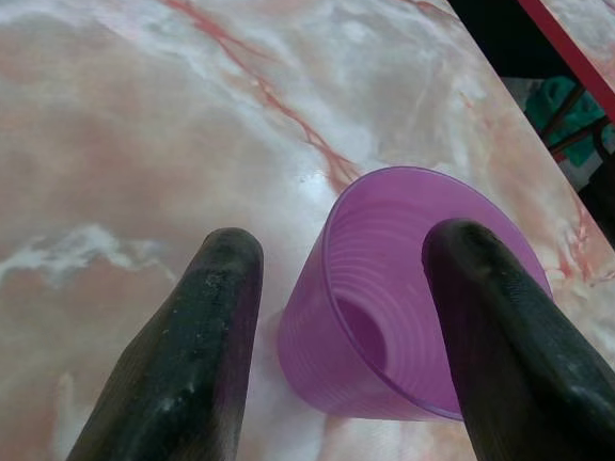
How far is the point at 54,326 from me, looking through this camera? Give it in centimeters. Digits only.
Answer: 15.5
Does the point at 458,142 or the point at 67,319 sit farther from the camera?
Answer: point at 458,142
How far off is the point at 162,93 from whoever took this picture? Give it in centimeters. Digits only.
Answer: 22.4
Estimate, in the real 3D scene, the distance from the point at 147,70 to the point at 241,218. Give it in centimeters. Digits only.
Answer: 10.0
